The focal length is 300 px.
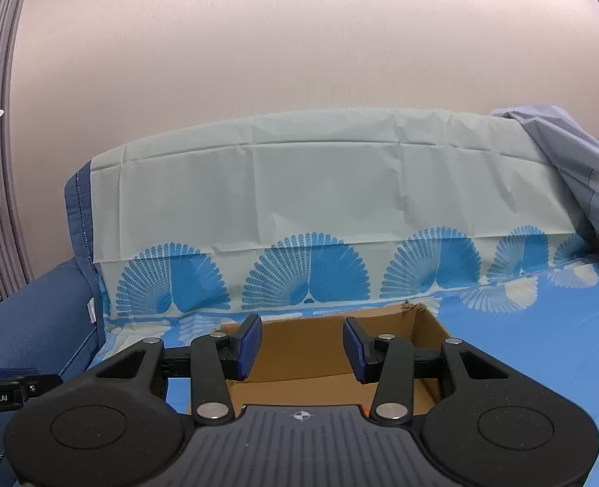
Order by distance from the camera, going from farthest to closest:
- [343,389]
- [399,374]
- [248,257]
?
[248,257] > [343,389] > [399,374]

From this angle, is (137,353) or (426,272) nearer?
(137,353)

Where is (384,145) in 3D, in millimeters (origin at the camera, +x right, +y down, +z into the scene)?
(188, -218, 634)

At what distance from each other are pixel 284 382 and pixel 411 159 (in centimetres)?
53.2

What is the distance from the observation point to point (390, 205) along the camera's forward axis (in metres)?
0.644

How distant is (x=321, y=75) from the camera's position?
0.725 meters

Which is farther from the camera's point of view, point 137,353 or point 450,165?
point 450,165

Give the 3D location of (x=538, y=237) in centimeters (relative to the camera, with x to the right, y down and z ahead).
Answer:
(67.7, -2.3, 66.7)

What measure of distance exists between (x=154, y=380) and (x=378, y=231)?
2.024ft

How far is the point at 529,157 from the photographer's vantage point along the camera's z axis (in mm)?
660

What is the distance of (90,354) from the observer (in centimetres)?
51.1

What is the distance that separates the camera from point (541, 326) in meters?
0.450

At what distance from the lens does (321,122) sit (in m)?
0.626

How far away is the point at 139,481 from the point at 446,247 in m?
0.719

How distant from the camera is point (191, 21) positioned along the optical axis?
0.656 m

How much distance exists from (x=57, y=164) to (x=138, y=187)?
1.433ft

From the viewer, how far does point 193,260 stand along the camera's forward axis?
61.6 centimetres

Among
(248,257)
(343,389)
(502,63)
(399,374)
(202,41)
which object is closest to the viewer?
(399,374)

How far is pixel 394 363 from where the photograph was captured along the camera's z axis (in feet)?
0.262

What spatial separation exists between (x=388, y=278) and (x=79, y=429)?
66.3cm

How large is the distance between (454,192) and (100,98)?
1.000 meters

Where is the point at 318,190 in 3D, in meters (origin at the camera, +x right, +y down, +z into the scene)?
(0.040, -0.111, 0.629)
